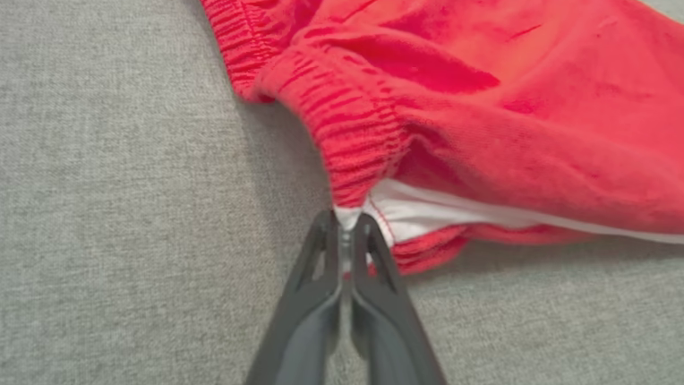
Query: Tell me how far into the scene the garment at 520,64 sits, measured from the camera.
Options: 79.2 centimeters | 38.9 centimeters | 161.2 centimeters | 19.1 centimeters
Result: 19.1 centimeters
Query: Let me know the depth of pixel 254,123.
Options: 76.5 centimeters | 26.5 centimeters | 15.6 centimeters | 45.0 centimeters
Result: 15.6 centimeters
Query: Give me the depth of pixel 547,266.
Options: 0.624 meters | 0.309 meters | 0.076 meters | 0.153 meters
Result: 0.153 meters
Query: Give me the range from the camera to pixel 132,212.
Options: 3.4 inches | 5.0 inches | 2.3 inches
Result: 5.0 inches
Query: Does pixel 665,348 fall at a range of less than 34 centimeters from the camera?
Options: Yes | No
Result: Yes
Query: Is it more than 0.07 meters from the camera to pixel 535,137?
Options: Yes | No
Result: Yes
